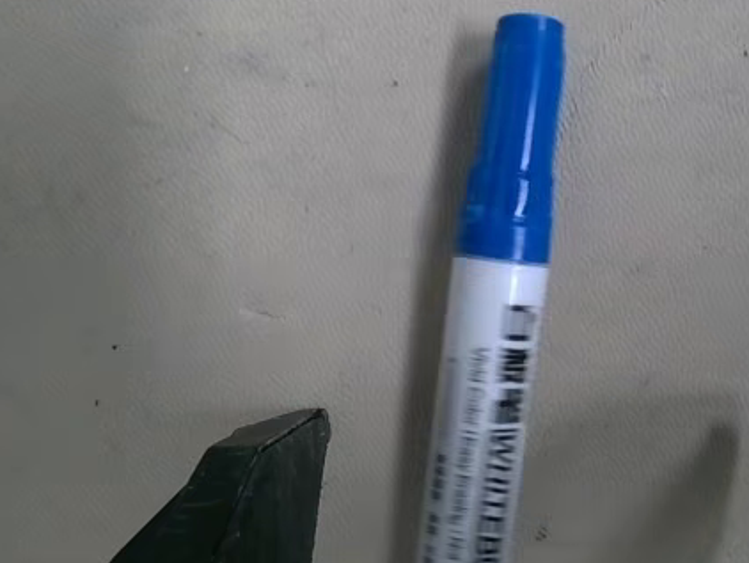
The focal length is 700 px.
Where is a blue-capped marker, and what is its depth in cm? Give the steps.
Pixel: (487, 450)
Edges: (441, 361), (533, 372)
Apparent span = sqrt((533 - 441)**2 + (372 - 361)**2) = 93 px
True span ~ 1.4 cm
Depth = focal length * true span / apparent span = 700 * 1.4 / 93 = 10.5 cm
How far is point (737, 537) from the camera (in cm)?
11.7
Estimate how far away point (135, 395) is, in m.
0.106
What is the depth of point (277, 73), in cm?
9.7
